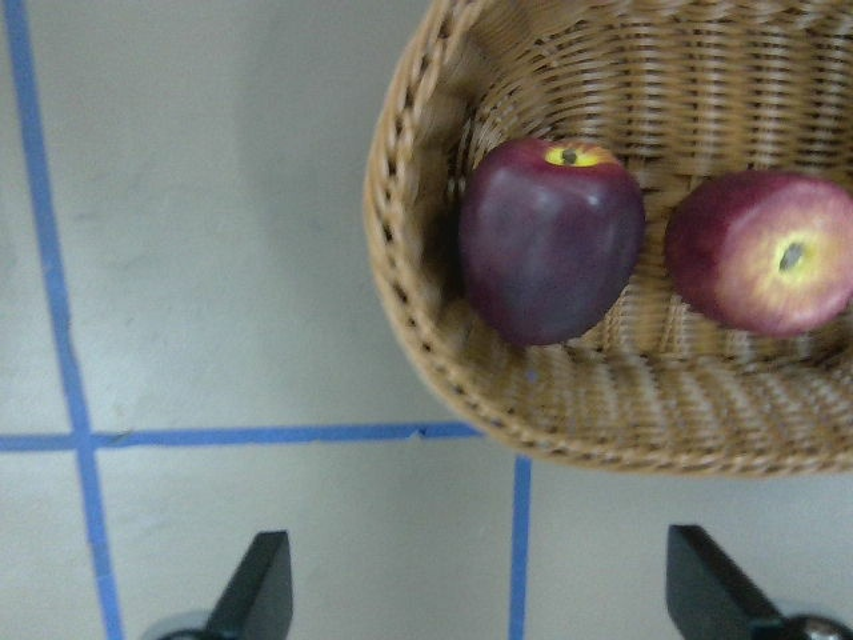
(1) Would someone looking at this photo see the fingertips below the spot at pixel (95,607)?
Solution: no
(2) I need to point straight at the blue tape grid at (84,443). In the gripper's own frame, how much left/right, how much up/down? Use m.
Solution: 0.194 m to the left, 0.025 m down
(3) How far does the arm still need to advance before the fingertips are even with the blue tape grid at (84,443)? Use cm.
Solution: about 16.3 cm
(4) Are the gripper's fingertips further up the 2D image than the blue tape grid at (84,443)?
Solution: no
